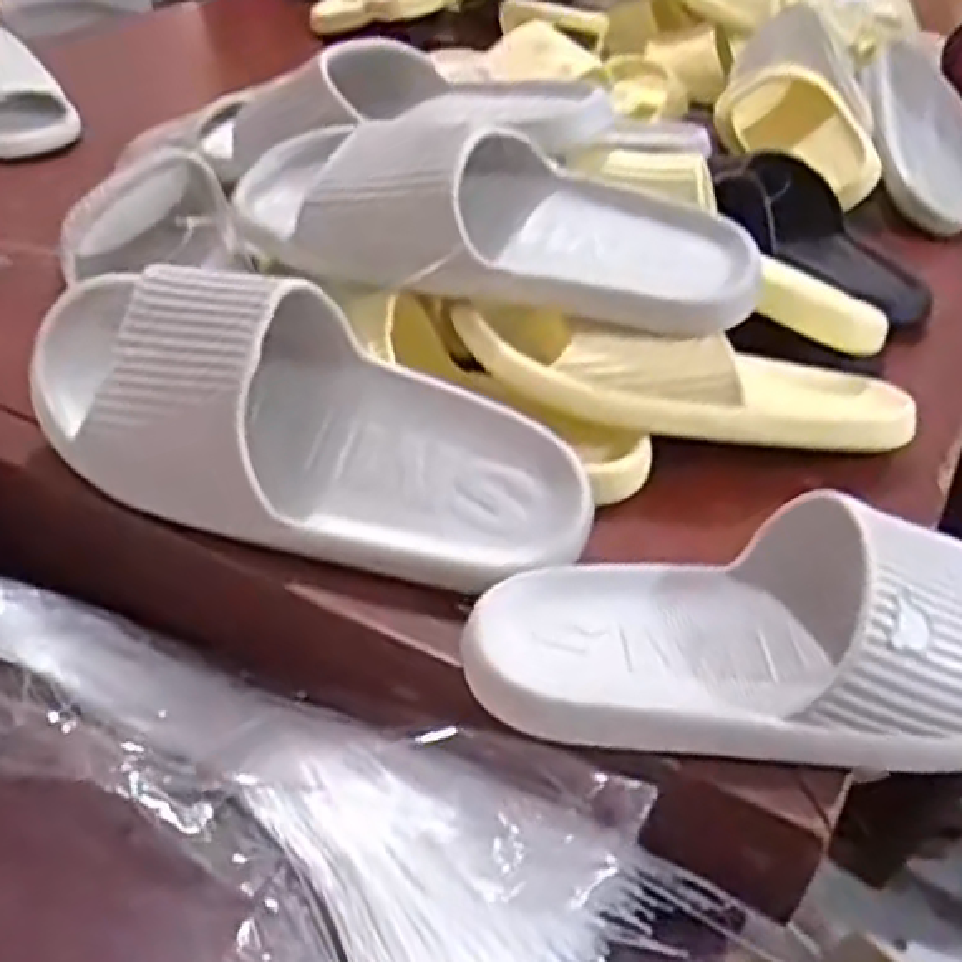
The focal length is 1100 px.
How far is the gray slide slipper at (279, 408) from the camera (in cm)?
50.8
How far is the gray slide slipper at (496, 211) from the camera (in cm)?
59.3
